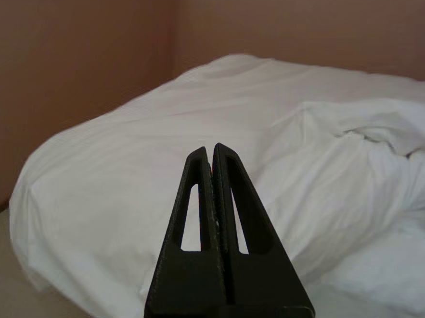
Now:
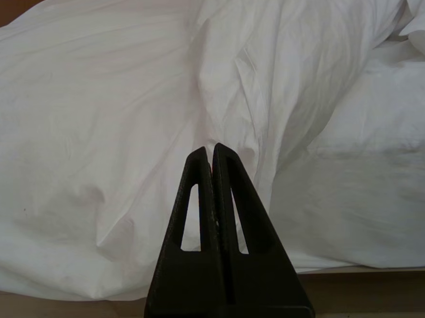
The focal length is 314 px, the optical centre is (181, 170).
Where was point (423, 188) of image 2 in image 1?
out of view
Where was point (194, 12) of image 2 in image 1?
[266, 144]
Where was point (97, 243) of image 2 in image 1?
[140, 291]
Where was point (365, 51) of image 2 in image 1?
[390, 218]
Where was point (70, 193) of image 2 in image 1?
[135, 250]
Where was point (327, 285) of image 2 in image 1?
out of view
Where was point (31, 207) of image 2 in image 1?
[107, 248]
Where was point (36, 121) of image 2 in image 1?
[131, 192]
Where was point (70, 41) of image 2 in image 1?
[172, 135]
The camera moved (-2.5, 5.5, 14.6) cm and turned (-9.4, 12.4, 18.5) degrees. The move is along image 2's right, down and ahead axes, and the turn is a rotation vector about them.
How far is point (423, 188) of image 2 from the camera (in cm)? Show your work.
Match in image 1: out of view, so can't triangulate
Depth ≈ 42.5 cm
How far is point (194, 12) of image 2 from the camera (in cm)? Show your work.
Match in image 1: (266, 144)
Lens distortion: small
Corrected for the turn = (266, 144) rotated by (9.4, -12.4, -18.5) degrees = (178, 78)
Disparity in y = 78 - 12 = 66 px
Pixels from centre = 78 - 170 = -92 px
Depth = (focal length * move down - pixels from centre * move ahead) / disparity = (314 * 5.5 - (-92) * 14.6) / 66 = (1727 - (-1343.2)) / 66 = 3070.2 / 66 = 46.5 cm
